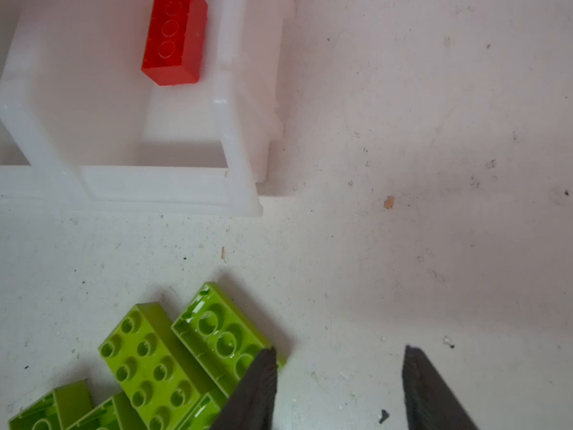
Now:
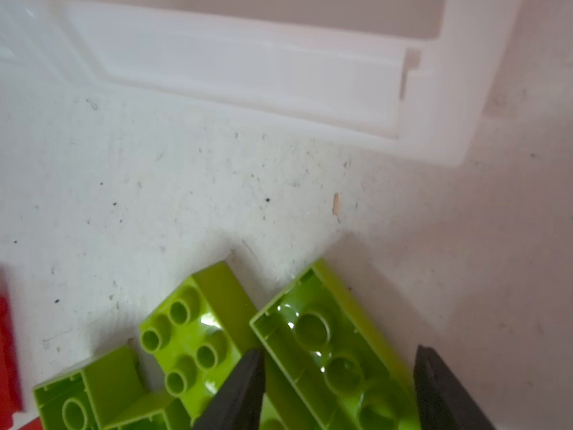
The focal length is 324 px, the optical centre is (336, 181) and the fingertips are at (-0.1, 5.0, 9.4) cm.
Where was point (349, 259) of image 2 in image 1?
[231, 282]
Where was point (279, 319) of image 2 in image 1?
[189, 325]
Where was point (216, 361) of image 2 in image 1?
[149, 350]
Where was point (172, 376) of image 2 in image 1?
[120, 370]
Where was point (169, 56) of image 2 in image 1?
[130, 185]
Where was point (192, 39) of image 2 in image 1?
[142, 176]
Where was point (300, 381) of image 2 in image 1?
[201, 356]
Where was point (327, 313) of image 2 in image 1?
[216, 311]
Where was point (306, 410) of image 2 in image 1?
[205, 373]
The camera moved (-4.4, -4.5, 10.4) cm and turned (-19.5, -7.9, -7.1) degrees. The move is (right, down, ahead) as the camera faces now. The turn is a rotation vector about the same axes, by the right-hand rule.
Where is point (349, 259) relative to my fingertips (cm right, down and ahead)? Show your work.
Match in image 1: (231, 282)
Lens distortion: small
Without the rotation = (231, 282) rotated by (19.5, 7.9, 7.1) degrees = (278, 157)
Disparity in y = 157 - 259 = -102 px
Pixels from centre = 157 - 181 = -24 px
Depth = (focal length × move down - pixels from centre × move ahead) / disparity = (324 × (-4.5) - (-24) × 10.4) / (-102) = (-1458 - (-249.6)) / (-102) = -1208.4 / (-102) = 11.8 cm
Right of the camera ≈ 0.5 cm
Down from the camera ≈ 2.7 cm
Offset = (right, down, depth) - fingertips = (0.5, 2.7, 11.8) - (-0.1, 5.0, 9.4) = (0.6, -2.3, 2.4) cm
Between the fingers? no
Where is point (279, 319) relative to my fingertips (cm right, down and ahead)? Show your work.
Match in image 1: (189, 325)
Lens distortion: small
Without the rotation = (189, 325) rotated by (19.5, 7.9, 7.1) degrees = (241, 189)
Disparity in y = 189 - 319 = -130 px
Pixels from centre = 189 - 181 = 8 px
Depth = (focal length × move down - pixels from centre × move ahead) / disparity = (324 × (-4.5) - 8 × 10.4) / (-130) = (-1458 - 83.2) / (-130) = -1541.2 / (-130) = 11.9 cm
Right of the camera ≈ -2.0 cm
Down from the camera ≈ 4.7 cm
Offset = (right, down, depth) - fingertips = (-2.0, 4.7, 11.9) - (-0.1, 5.0, 9.4) = (-1.9, -0.3, 2.5) cm
Between the fingers? no
